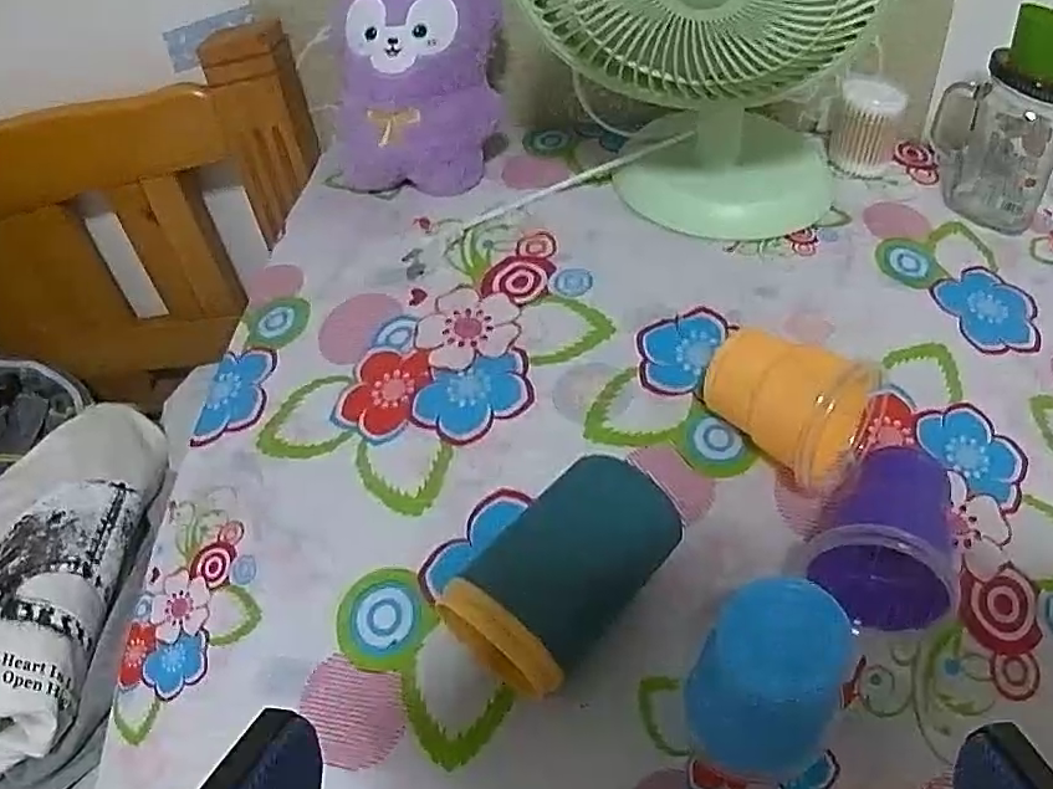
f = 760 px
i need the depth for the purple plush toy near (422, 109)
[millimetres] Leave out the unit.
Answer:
505
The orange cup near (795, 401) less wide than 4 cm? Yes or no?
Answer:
no
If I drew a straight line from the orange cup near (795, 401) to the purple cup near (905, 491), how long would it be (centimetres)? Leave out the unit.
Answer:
7.1
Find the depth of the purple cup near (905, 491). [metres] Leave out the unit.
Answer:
0.338
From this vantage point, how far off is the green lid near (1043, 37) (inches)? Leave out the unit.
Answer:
16.3
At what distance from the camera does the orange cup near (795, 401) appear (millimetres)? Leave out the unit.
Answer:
370
